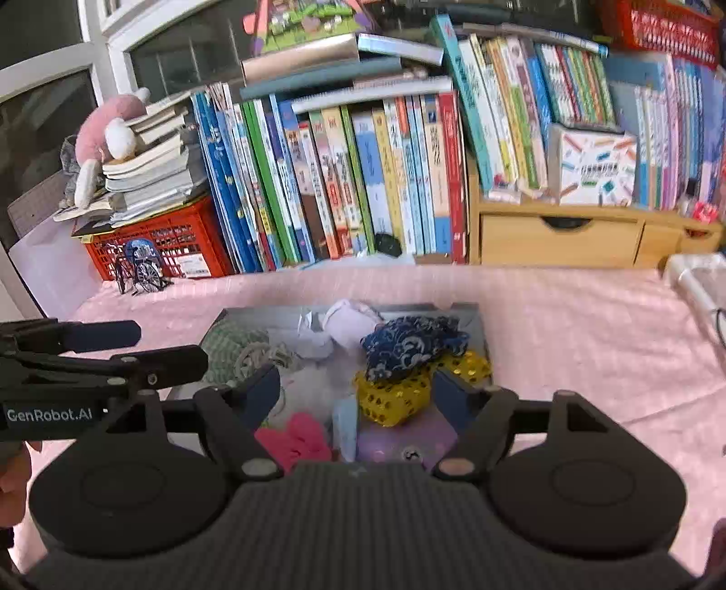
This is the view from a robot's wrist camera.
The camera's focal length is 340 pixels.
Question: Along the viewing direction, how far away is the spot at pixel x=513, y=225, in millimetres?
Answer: 386

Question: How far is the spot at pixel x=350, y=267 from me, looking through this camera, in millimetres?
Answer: 486

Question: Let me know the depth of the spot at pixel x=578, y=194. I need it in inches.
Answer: 13.9

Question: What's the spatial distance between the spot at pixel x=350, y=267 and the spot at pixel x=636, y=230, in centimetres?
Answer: 41.8

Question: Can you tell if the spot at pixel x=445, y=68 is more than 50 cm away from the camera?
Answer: no

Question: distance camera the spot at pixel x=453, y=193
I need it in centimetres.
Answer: 40.1

